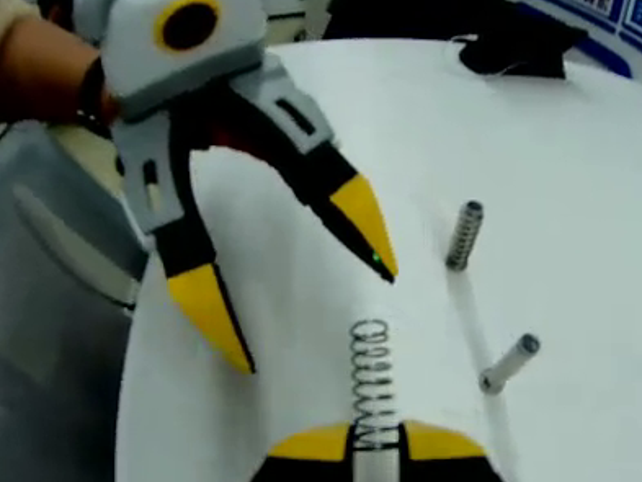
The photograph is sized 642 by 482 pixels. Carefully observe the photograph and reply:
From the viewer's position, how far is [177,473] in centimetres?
15.5

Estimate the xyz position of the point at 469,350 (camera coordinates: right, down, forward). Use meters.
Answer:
(0.090, 0.068, 0.190)

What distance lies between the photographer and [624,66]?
4.925 feet

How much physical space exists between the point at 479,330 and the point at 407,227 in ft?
0.323

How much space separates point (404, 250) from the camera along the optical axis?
0.246 metres

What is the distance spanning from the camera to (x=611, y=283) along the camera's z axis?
0.669ft

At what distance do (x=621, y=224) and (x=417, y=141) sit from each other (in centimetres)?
23.3

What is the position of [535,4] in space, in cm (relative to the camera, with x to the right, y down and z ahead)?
(199.0, -246.8, 234.3)

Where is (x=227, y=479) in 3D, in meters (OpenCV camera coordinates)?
(-0.058, 0.129, 0.153)

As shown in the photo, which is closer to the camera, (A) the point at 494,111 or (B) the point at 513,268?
(B) the point at 513,268

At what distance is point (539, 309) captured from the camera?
0.658ft

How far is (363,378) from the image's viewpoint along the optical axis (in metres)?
0.188

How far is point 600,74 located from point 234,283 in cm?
88.5

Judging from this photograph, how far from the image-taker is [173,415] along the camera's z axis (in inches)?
7.07

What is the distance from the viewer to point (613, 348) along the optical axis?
0.169 metres

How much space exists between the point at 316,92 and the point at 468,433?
0.423 metres

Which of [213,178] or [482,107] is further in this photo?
[482,107]

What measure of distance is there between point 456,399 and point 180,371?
0.172 meters

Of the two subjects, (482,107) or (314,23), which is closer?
(482,107)

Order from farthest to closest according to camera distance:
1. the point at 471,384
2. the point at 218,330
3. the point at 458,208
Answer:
the point at 458,208 > the point at 471,384 > the point at 218,330

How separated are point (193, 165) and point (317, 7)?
7.673 feet

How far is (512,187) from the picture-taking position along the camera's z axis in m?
0.284

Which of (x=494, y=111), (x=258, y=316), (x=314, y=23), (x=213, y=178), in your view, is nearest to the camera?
(x=258, y=316)
